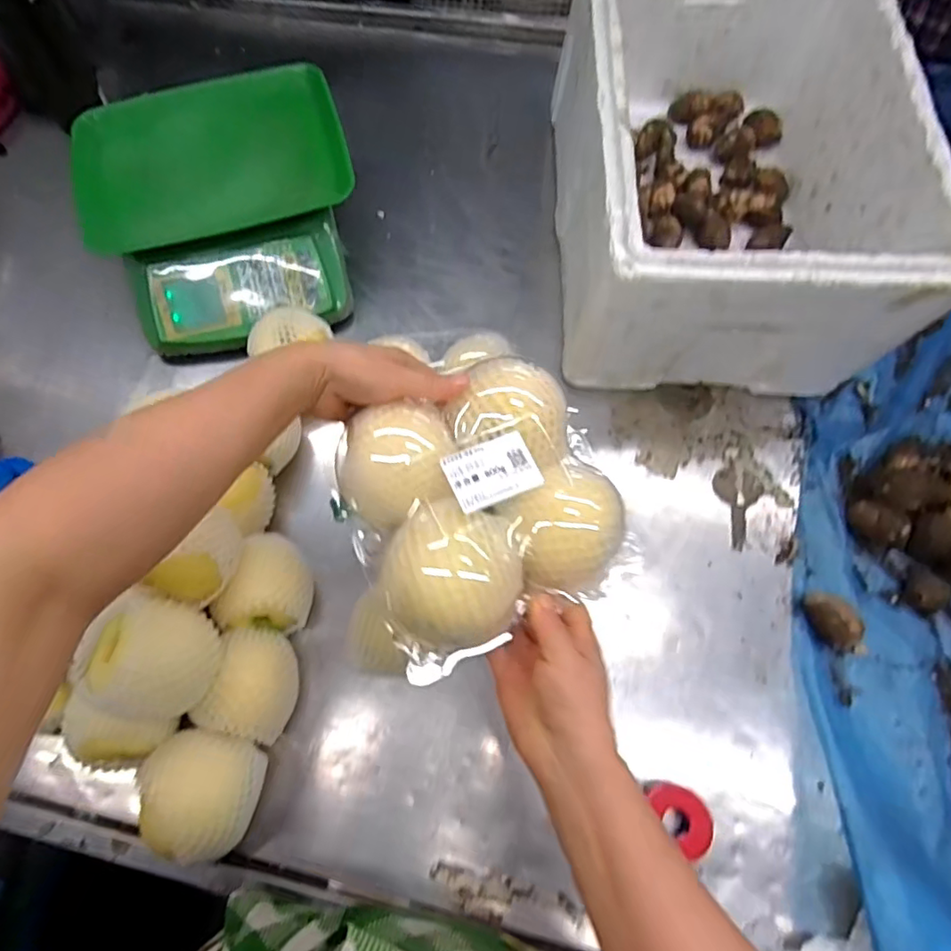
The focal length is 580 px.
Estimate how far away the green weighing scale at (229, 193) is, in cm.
66.6
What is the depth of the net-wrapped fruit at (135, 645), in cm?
45.4
